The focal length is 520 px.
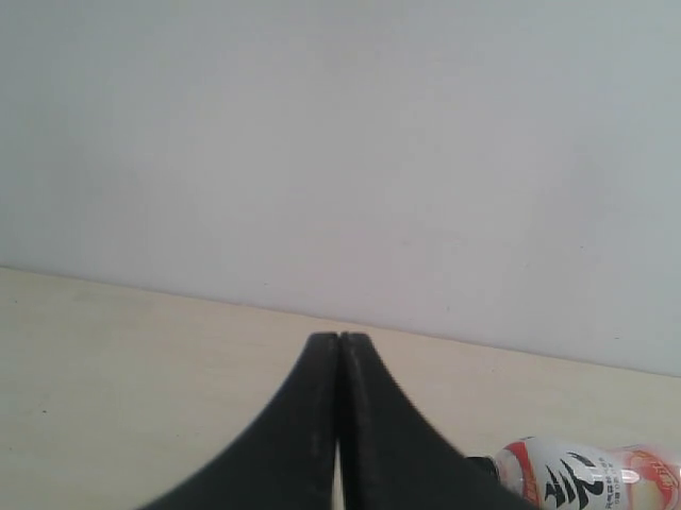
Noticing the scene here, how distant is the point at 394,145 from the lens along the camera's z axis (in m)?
0.640

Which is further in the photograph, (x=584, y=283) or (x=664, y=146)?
(x=584, y=283)

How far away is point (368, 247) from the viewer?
0.688m

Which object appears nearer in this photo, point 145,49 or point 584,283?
point 145,49

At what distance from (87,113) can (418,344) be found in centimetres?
50.5

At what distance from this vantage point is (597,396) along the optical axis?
65.9 centimetres

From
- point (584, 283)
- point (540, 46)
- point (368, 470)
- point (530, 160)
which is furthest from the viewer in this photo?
point (584, 283)

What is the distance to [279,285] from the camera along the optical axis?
708mm

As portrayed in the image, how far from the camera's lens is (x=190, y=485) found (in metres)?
0.062

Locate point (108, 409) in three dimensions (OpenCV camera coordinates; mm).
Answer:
(-205, 159, 470)

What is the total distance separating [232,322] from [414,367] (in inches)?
9.20

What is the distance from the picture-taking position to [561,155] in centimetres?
64.4

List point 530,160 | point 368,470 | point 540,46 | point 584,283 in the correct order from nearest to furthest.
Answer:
point 368,470 < point 540,46 < point 530,160 < point 584,283

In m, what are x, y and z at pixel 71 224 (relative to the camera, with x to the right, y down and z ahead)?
(-0.343, -0.009, 0.679)

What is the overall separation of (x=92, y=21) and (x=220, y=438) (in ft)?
1.532

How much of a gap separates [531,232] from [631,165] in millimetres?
141

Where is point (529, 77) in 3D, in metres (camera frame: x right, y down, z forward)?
(0.221, -0.179, 0.610)

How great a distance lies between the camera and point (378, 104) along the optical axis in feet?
2.039

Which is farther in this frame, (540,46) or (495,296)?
(495,296)

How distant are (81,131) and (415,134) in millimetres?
402

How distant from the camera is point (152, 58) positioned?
0.604 meters

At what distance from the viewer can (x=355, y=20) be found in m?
0.588

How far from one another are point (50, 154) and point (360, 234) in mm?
394
